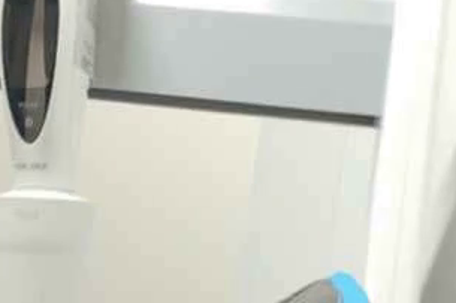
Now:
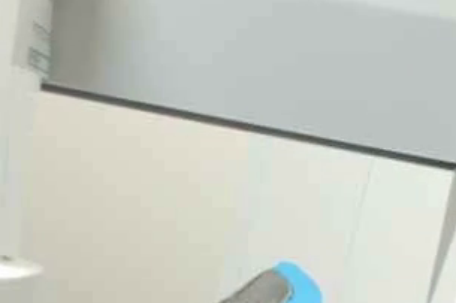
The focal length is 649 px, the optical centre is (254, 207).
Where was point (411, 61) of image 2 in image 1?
[334, 52]
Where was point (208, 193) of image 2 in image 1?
[233, 248]
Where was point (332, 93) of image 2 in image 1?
[283, 77]
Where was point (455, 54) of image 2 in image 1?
[362, 44]
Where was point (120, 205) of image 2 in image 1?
[153, 266]
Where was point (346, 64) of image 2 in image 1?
[290, 58]
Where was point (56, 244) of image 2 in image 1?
out of view
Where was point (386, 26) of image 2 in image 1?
[315, 30]
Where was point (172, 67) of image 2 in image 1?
[175, 71]
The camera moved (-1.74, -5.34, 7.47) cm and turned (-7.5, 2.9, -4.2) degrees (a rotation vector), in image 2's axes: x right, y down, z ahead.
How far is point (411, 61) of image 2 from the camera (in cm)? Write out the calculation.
In image 1: (334, 52)
Lens distortion: small
With the camera's turn undone = (334, 52) rotated by (7.5, -2.9, 4.2) degrees = (318, -35)
Shift in y = -35 − 61 = -96 px
Pixels from centre = -35 − 207 = -242 px
Depth = (focal length × move down − pixels from centre × move ahead) / shift = (649 × (-5.34) − (-242) × 7.47) / (-96) = (-3465.66 − (-1807.74)) / (-96) = -1657.92 / (-96) = 17.3 cm
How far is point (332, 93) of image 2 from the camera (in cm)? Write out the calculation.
In image 1: (283, 77)
Lens distortion: small
With the camera's turn undone = (283, 77) rotated by (7.5, -2.9, 4.2) degrees = (264, -13)
Shift in y = -13 − 93 = -106 px
Pixels from centre = -13 − 207 = -220 px
Depth = (focal length × move down − pixels from centre × move ahead) / shift = (649 × (-5.34) − (-220) × 7.47) / (-106) = (-3465.66 − (-1643.4)) / (-106) = -1822.26 / (-106) = 17.2 cm
